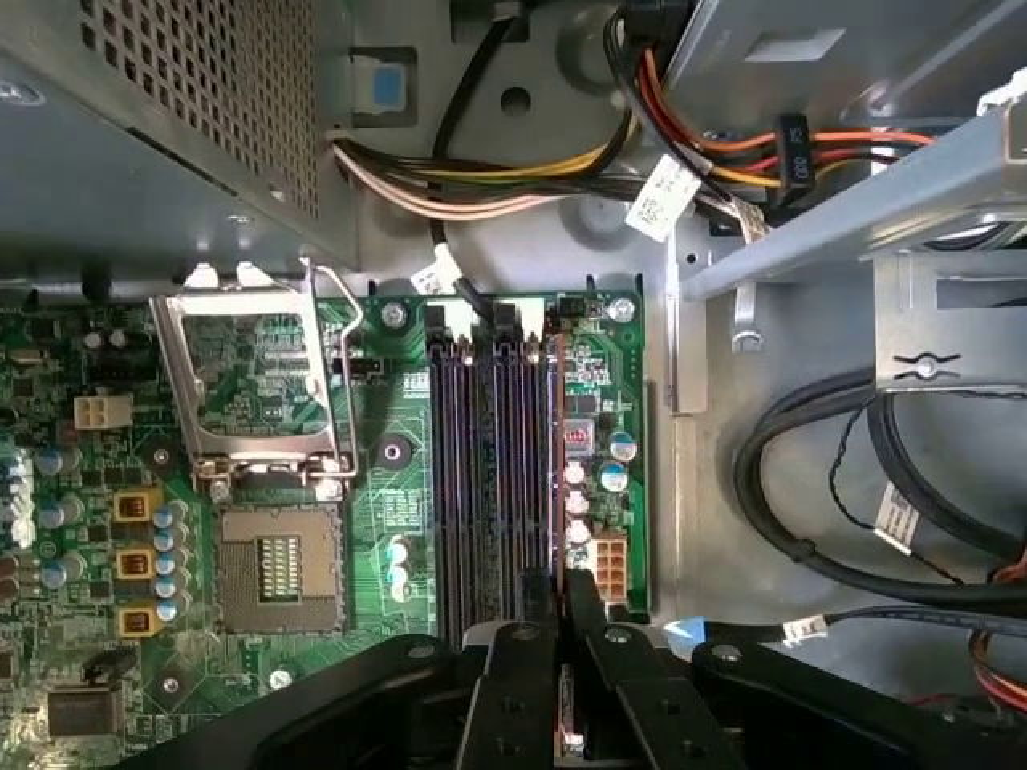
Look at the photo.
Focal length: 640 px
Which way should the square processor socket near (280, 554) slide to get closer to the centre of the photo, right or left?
right
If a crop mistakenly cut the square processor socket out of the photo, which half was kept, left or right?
right
